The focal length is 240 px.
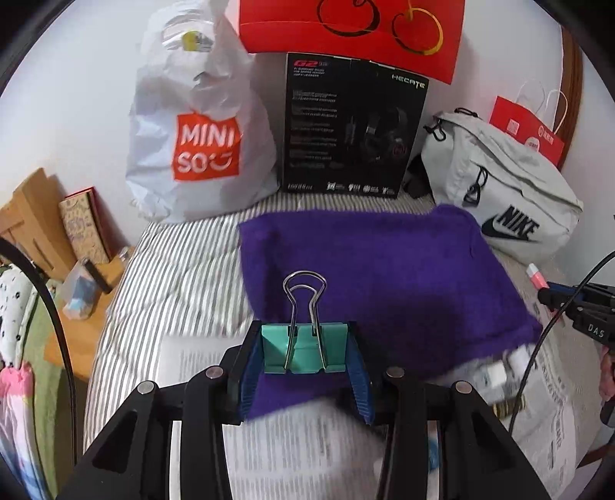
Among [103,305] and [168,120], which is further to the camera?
[103,305]

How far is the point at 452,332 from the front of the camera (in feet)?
0.74

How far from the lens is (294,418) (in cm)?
17.2

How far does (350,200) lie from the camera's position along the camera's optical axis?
0.39 metres

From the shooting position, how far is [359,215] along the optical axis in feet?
0.99

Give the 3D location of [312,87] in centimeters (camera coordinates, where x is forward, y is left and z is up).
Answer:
(25.2, -1.1, 24.3)

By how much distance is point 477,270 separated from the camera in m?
0.29

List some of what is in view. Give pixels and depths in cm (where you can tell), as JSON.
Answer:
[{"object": "teal binder clip", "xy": [306, 348], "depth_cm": 10.9}, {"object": "black headset box", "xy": [350, 123], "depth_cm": 29.6}, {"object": "wooden bedside stand", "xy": [73, 342]}, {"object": "purple towel", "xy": [369, 269], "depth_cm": 28.0}, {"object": "white plug", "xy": [496, 375]}, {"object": "MINISO bag", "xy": [200, 127], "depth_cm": 21.6}]

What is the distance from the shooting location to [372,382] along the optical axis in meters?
0.07

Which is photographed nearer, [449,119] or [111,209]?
[449,119]

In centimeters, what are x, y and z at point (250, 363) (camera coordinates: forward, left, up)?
(8.2, 2.0, -3.6)

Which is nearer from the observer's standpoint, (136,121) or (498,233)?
(136,121)

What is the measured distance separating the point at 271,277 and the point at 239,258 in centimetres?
7.9

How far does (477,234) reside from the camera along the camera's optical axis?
29.9 cm

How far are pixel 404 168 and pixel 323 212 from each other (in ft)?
0.61

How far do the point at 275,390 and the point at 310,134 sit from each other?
0.33 meters

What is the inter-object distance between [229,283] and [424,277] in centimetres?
24.2

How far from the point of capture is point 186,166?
244mm
